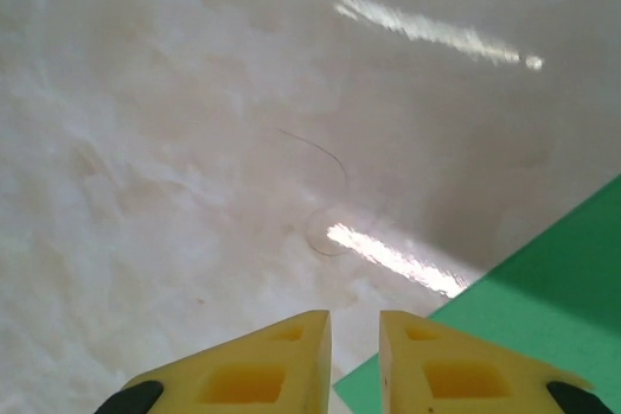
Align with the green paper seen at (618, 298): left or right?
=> right
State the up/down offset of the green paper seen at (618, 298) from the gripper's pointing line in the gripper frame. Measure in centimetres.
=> up: 0.4cm
